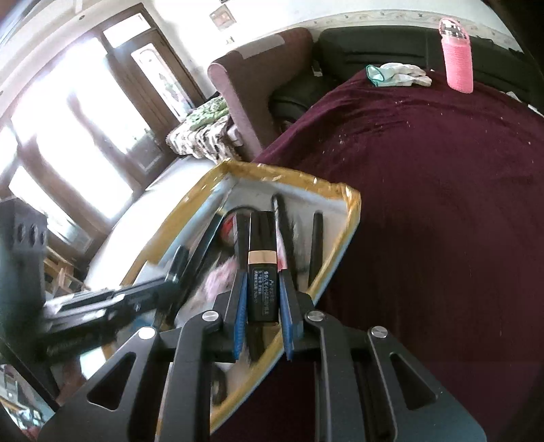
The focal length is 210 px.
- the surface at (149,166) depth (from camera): 98 in
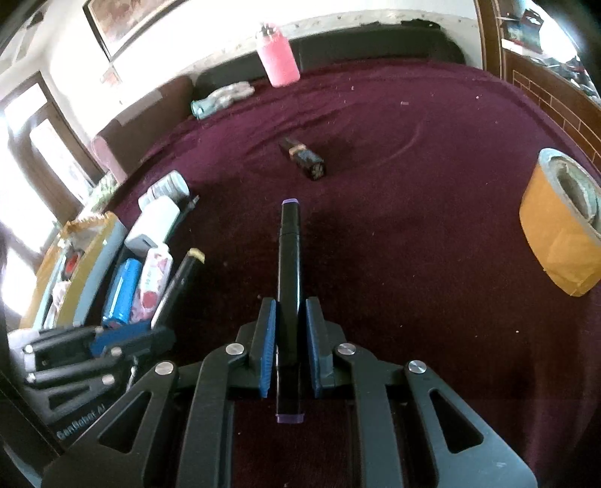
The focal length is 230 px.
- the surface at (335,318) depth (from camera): 5 in
